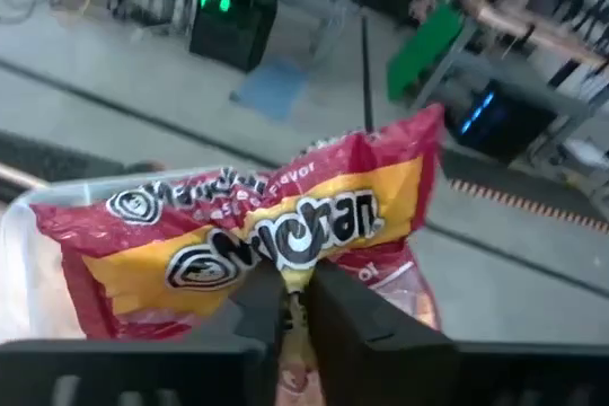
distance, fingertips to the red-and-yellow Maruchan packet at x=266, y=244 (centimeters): 1.9
